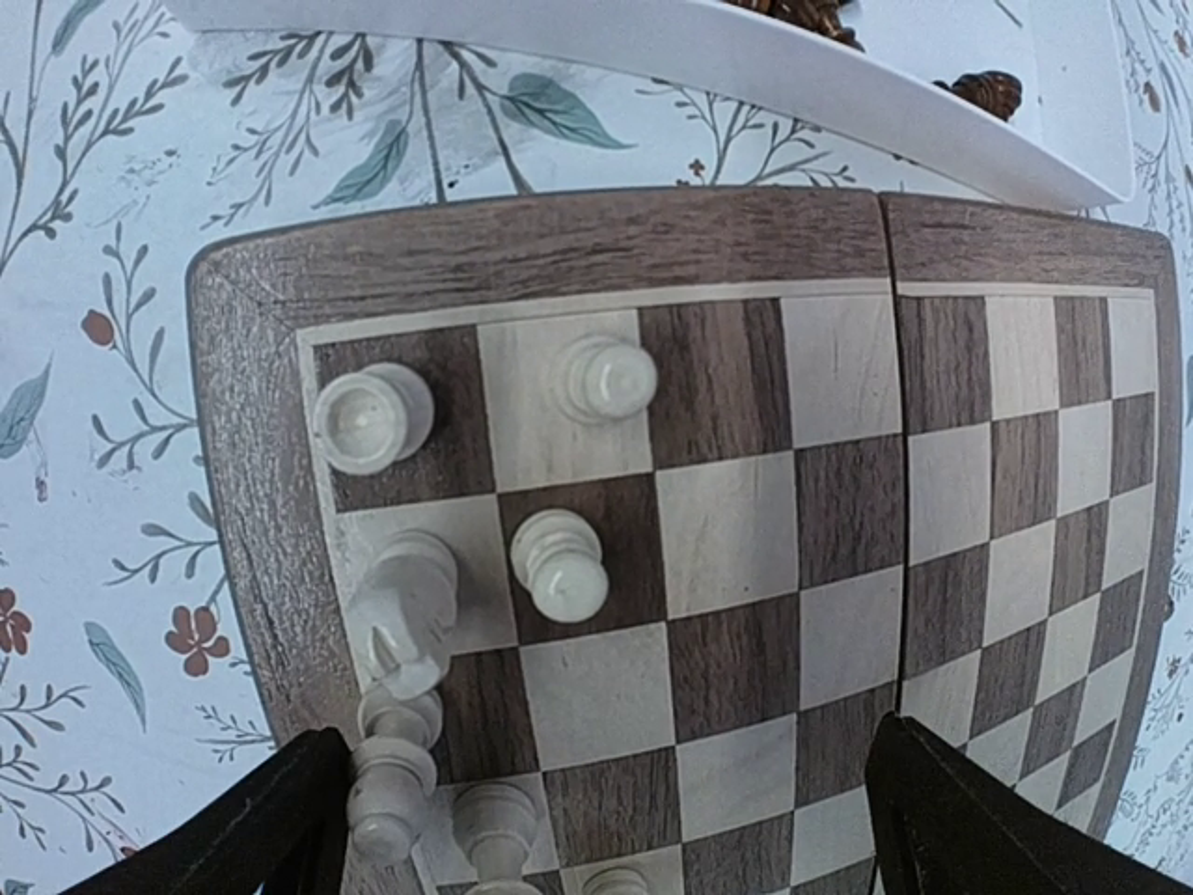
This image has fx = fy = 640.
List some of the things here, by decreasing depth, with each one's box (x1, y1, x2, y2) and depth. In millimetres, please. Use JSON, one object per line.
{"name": "white tray", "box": [166, 0, 1135, 211], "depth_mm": 151}
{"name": "brown pine cone", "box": [936, 71, 1023, 121], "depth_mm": 140}
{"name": "wooden chessboard", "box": [190, 190, 1178, 895], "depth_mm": 122}
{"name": "white chess piece", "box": [453, 783, 541, 895], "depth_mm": 109}
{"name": "white chess piece", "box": [511, 509, 610, 623], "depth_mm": 93}
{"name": "white chess piece", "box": [552, 336, 658, 423], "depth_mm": 90}
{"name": "white chess piece", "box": [347, 684, 442, 865], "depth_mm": 87}
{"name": "white chess piece", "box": [313, 364, 434, 475], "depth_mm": 80}
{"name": "white chess piece", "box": [345, 531, 459, 699], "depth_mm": 77}

